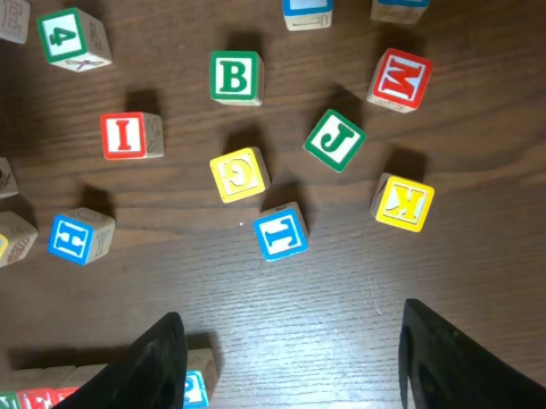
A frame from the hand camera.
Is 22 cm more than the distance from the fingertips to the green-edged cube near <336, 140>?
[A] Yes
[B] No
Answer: A
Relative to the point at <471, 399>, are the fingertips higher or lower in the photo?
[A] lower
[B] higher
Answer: B
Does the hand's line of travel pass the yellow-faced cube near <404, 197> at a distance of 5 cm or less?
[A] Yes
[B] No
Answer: B
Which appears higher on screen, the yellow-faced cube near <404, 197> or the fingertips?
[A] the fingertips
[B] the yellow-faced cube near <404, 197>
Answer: B
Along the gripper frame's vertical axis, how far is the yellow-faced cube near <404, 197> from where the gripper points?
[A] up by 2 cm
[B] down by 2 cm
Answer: B
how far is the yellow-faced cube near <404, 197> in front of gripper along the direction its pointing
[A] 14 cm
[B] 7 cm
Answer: A
